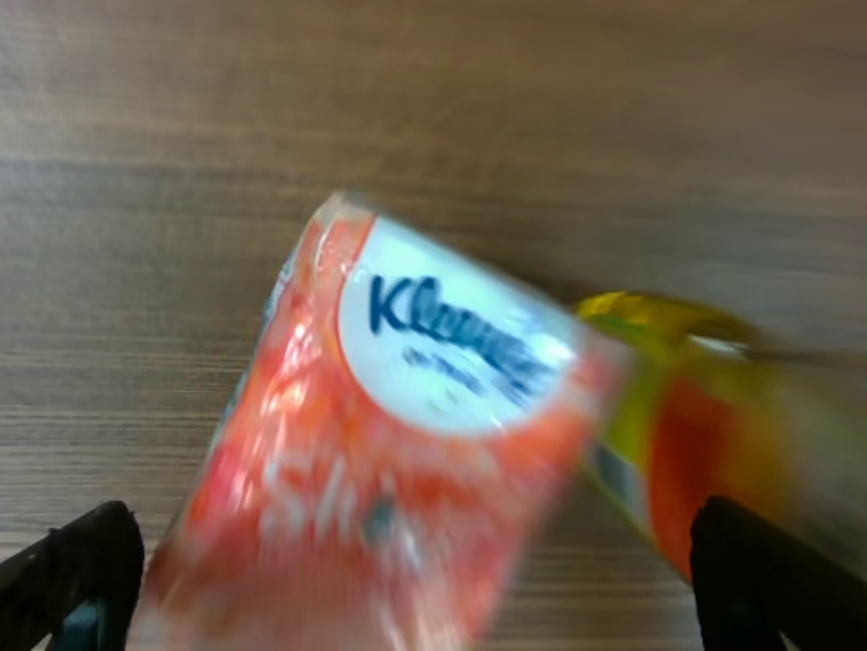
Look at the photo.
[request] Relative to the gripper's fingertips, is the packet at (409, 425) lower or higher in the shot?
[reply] In the shot, the packet at (409, 425) appears higher than the gripper's fingertips.
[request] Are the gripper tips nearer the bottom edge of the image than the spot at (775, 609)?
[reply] No.
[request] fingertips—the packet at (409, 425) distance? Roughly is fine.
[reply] 2 cm in a straight line.
